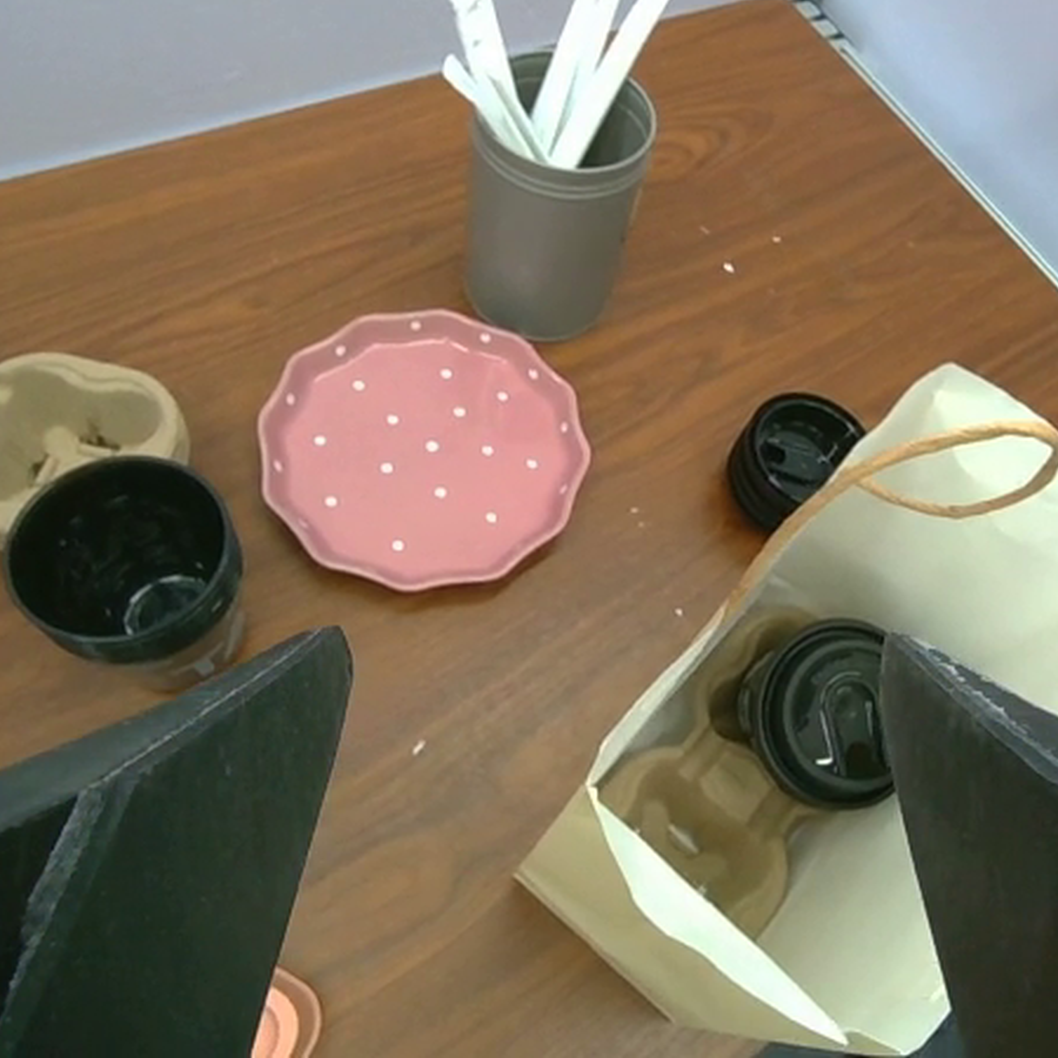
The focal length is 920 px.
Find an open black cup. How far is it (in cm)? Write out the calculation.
Pixel: (125, 560)
Endpoints: (107, 663), (148, 458)
Size in the image = √((148 − 107)² + (663 − 458)²) = 209 px
Physical size ≈ 9.3 cm
Distance = focal length × physical size / size in the image = 920 × 9.3 / 209 = 40.9 cm
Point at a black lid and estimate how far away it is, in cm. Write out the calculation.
Pixel: (824, 711)
Endpoints: (805, 628), (817, 804)
Size in the image = √((817 − 805)² + (804 − 628)²) = 176 px
Physical size ≈ 8.2 cm
Distance = focal length × physical size / size in the image = 920 × 8.2 / 176 = 42.9 cm
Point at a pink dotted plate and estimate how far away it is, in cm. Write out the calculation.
Pixel: (424, 447)
Endpoints: (262, 464), (585, 437)
Size in the image = √((585 − 262)² + (464 − 437)²) = 324 px
Physical size ≈ 19.3 cm
Distance = focal length × physical size / size in the image = 920 × 19.3 / 324 = 54.8 cm
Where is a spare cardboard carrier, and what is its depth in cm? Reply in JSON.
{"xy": [12, 412], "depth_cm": 48.2}
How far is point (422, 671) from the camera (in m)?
0.519
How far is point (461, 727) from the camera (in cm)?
51.0
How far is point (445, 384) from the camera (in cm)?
59.8
